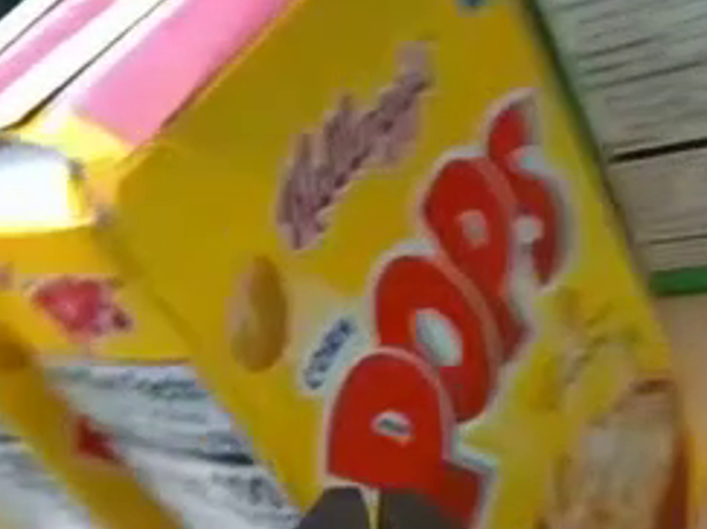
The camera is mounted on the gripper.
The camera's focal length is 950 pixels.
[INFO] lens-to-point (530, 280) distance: 0.13 metres
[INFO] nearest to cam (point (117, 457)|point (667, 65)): point (117, 457)
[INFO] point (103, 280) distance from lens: 0.09 metres
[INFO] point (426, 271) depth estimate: 0.12 metres
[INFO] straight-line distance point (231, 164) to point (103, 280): 0.02 metres
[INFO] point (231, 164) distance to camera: 0.10 metres
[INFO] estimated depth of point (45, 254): 0.10 metres
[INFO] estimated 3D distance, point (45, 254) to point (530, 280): 0.07 metres
